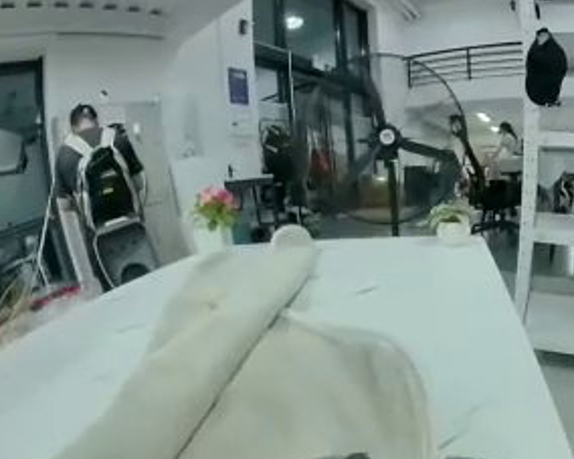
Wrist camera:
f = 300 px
camera range to the towel at pixel <265, 373>:
0.23 m
the surface at <514, 235> depth (from camera):
2.23 m
the surface at <383, 33> camera distance:
6.47 m
estimated depth of the surface at <193, 201>:
3.20 m
camera depth of the surface at <484, 451>:
0.10 m
the towel at pixel <265, 373> to the surface at <484, 451> dist:
0.17 m
the surface at <253, 227> or the surface at <502, 96> farther away:
The surface at <502, 96>
camera range to the surface at <554, 233>:
0.87 m
